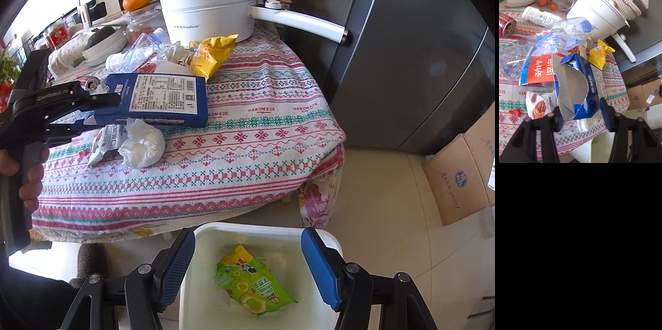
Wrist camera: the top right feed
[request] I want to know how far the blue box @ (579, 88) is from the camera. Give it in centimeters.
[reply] That's 9.7 centimeters.
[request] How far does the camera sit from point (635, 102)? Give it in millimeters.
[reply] Roughly 871 millimeters.
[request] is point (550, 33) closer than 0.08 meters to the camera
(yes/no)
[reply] no
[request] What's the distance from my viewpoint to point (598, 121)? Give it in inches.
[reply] Around 7.9 inches.
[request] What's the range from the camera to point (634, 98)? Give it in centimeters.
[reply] Roughly 87.6 centimeters.
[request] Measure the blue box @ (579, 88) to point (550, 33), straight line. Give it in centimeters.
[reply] About 12.4 centimeters apart.
